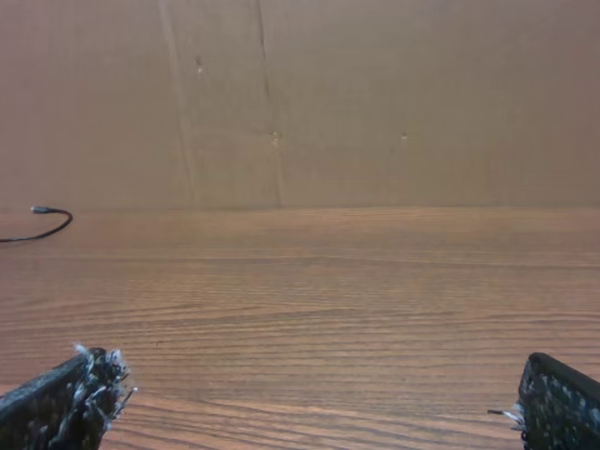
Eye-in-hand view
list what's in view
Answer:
A wood-grain tabletop, a brown cardboard-like backdrop, a thin black cable at the left, and two dark gripper fingers at the bottom corners.
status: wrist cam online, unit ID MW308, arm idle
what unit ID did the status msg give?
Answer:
The unit ID is MW308.
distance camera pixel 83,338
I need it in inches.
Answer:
16
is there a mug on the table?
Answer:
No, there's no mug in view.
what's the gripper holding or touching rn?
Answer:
Nothing, the fingers are open with only bare tabletop visible between them.
